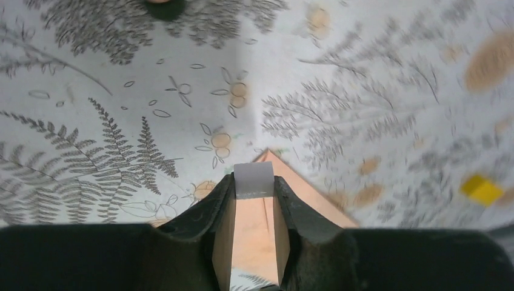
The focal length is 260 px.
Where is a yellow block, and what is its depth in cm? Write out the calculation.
Pixel: (479, 188)
Endpoints: (474, 200), (489, 180)
Apparent size = sqrt((489 - 474)**2 + (200 - 180)**2) = 25 px
Real size ~ 2.7 cm
Distance from the camera = focal length * real size / apparent size = 260 * 2.7 / 25 = 28.1 cm
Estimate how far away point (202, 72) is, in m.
0.148
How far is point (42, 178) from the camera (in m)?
0.158
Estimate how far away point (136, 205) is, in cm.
18.7
